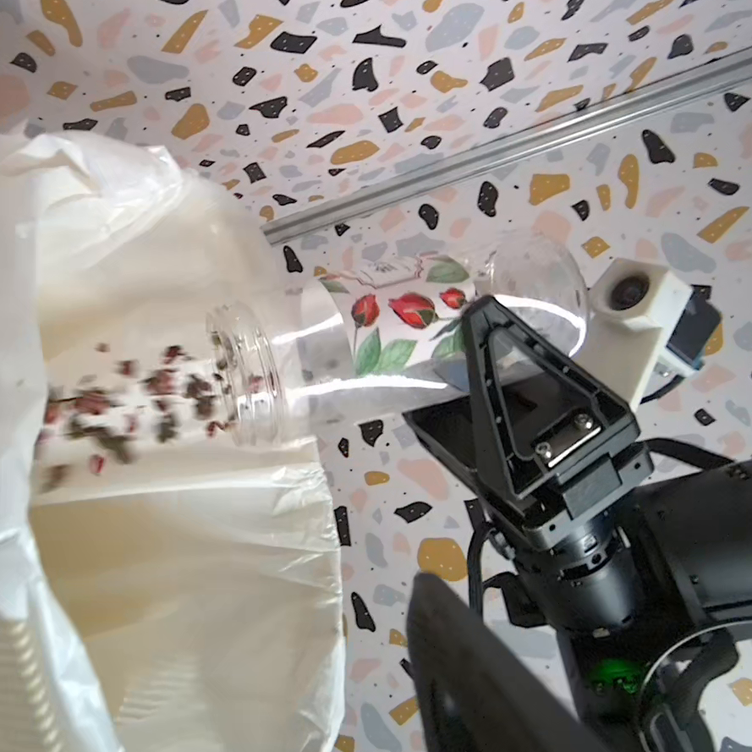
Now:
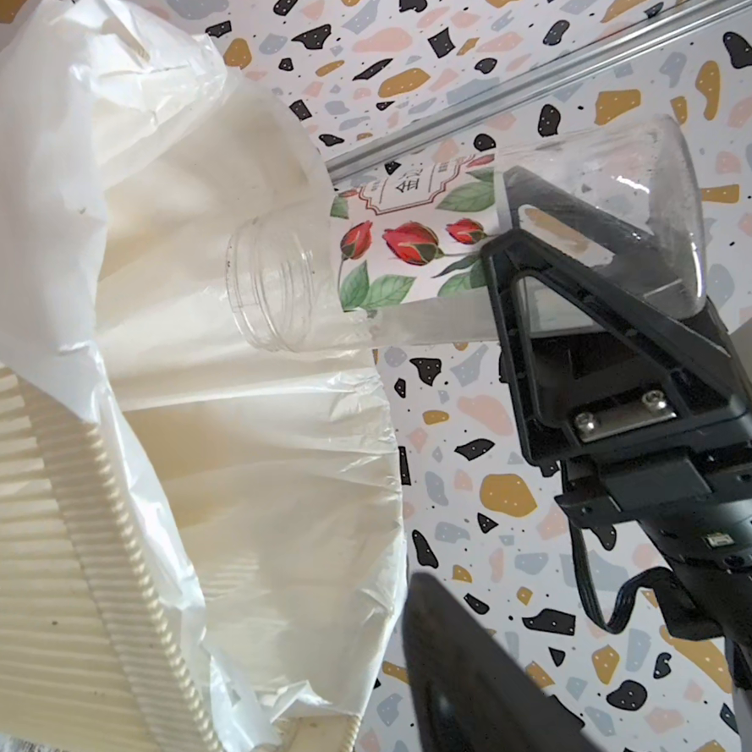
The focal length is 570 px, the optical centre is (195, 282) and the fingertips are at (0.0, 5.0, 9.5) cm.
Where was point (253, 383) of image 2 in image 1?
[198, 476]
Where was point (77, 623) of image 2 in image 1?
out of view
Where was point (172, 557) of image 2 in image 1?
[99, 744]
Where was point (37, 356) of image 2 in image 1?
out of view
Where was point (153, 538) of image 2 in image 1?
[78, 724]
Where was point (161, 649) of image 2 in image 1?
out of view
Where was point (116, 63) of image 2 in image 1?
[67, 191]
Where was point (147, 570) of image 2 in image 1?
out of view
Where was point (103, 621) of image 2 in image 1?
out of view
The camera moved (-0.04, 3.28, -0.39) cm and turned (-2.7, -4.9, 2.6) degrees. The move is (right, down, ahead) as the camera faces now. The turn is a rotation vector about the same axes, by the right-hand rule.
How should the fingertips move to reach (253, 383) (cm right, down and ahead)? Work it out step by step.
In image 1: (198, 476)
Lens distortion: small, but non-square pixels can throw off triangulation
Depth by eye ≈ 34.1 cm
Right of the camera ≈ 3.5 cm
Down from the camera ≈ 5.6 cm
From the fingertips = (right, down, depth) - fingertips = (3.5, 5.6, 34.1) - (0.0, 5.0, 9.5) = (3.5, 0.6, 24.6) cm
Between the fingers? no
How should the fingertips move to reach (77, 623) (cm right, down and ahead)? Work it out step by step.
In image 1: out of view, so can't triangulate
Depth by eye ≈ 15.5 cm
Right of the camera ≈ -3.2 cm
Down from the camera ≈ 8.7 cm
From the fingertips = (right, down, depth) - fingertips = (-3.2, 8.7, 15.5) - (0.0, 5.0, 9.5) = (-3.2, 3.7, 6.0) cm
Between the fingers? no
